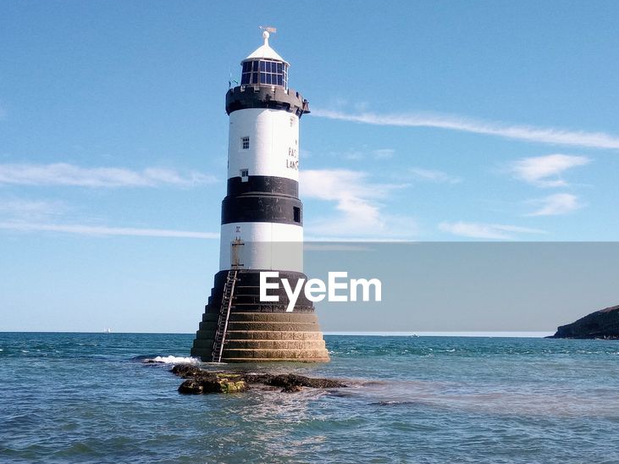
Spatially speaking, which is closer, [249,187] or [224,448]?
[224,448]

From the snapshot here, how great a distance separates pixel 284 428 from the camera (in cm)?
1529

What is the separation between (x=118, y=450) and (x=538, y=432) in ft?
27.3

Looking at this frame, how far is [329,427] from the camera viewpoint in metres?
15.5

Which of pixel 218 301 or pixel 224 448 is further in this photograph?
pixel 218 301

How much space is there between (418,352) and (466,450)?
5968 centimetres

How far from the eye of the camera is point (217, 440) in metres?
13.7

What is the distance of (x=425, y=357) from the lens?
56.8 m

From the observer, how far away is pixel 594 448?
477 inches

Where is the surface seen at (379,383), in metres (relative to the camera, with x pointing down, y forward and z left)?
(5.99, 27.25, -2.78)

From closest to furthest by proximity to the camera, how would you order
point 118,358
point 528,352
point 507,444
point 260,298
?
point 507,444, point 260,298, point 118,358, point 528,352

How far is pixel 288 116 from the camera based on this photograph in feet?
120

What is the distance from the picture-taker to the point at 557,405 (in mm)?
19622

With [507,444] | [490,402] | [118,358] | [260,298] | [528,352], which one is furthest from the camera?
[528,352]

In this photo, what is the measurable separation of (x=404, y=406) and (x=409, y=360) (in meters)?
32.4

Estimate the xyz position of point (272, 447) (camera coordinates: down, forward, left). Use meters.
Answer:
(3.99, 12.86, 0.68)

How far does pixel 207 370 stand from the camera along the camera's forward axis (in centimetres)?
3009

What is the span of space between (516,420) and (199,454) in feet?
26.1

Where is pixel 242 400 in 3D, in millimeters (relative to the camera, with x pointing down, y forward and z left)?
(4957, 20540, 1932)

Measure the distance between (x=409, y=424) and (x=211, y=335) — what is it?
906 inches

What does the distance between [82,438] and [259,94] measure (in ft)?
81.8

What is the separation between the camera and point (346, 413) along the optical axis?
58.2 feet

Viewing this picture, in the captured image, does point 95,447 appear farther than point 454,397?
No
